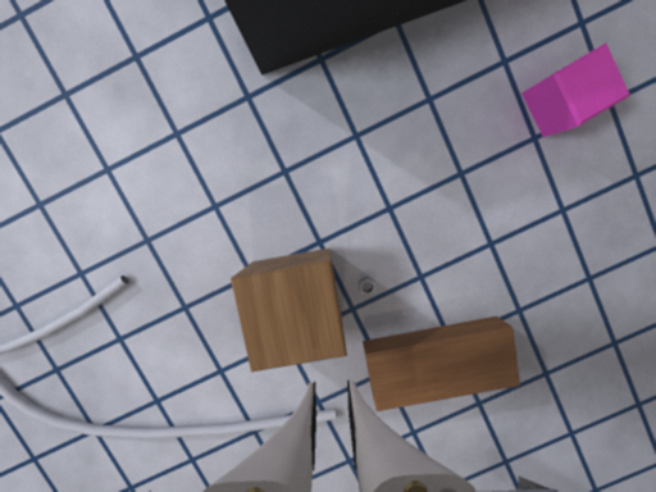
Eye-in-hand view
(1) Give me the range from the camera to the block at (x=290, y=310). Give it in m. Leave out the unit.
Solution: 0.145
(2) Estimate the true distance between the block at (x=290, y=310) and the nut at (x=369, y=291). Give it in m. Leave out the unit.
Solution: 0.060
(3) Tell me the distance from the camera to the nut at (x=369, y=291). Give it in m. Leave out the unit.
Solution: 0.188
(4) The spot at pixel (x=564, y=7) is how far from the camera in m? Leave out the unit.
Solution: 0.173
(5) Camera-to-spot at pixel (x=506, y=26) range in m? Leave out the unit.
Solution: 0.174
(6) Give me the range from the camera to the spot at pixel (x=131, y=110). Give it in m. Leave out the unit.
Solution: 0.178
